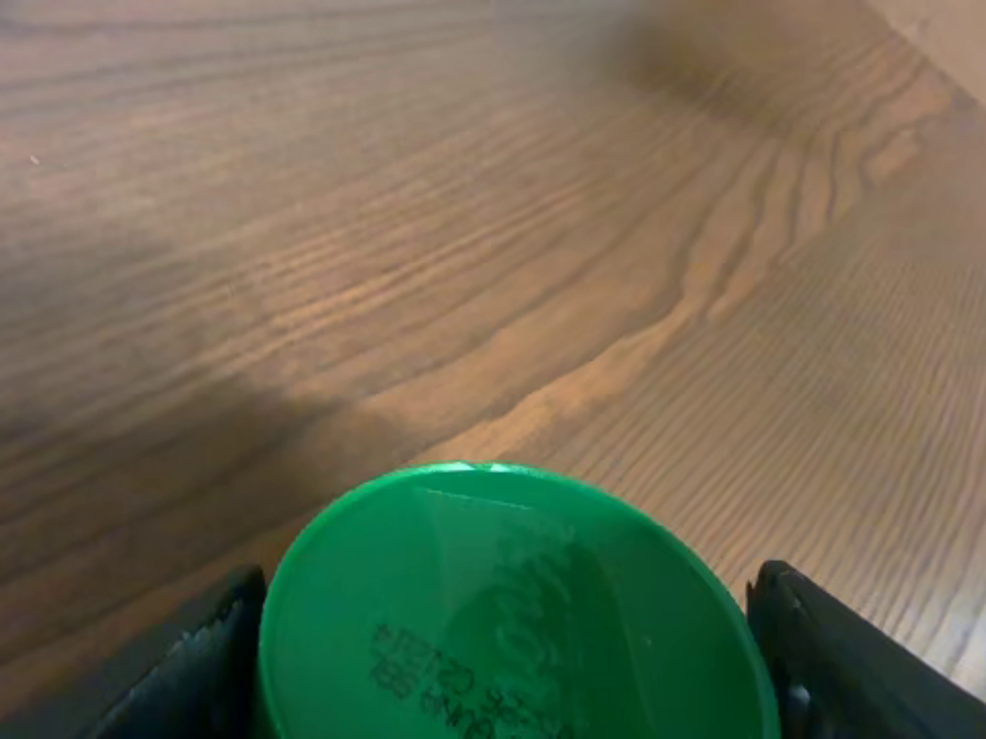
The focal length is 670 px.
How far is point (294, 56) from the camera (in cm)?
28.7
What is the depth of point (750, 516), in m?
0.253
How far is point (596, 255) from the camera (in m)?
0.296
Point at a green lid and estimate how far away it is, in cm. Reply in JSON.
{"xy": [494, 608], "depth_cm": 9.5}
